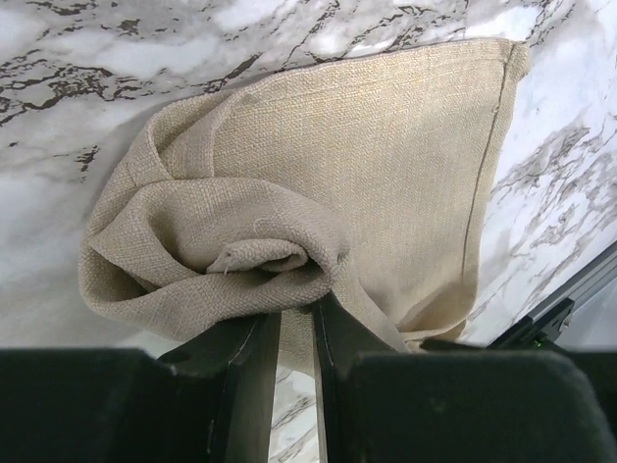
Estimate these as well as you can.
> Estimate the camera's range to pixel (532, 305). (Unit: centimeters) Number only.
41.0
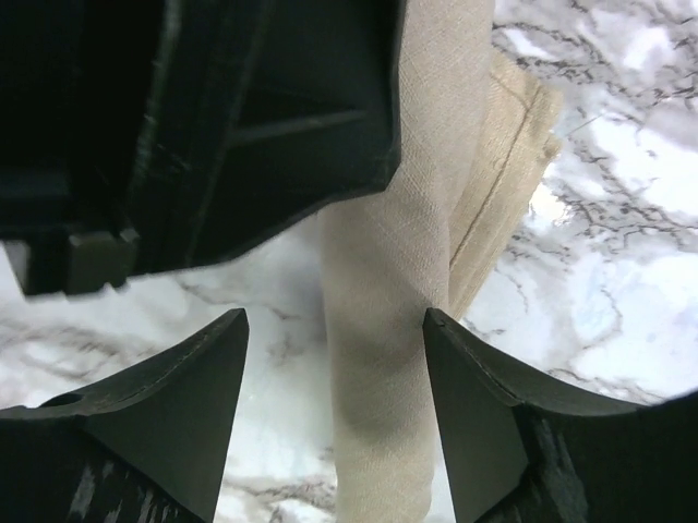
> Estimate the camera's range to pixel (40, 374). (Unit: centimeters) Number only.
19.8
